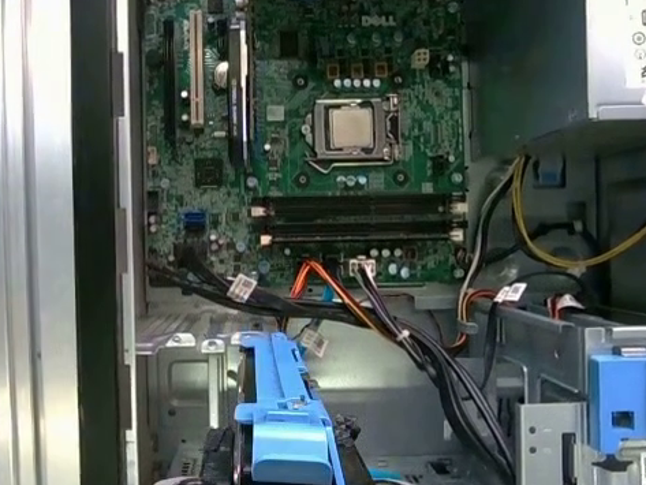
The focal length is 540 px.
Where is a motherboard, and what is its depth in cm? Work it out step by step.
Position in the image: (303, 100)
Edge pixels: (145, 129), (463, 129)
Span in pixels = 463 - 145 = 318 px
Real span ~ 24.3 cm
Distance from the camera = focal length * real span / span in pixels = 540 * 24.3 / 318 = 41.3 cm
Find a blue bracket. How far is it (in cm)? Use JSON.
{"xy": [294, 435], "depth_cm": 12.5}
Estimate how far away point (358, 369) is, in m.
0.43
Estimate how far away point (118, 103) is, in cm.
25.9
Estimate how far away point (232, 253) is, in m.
0.41
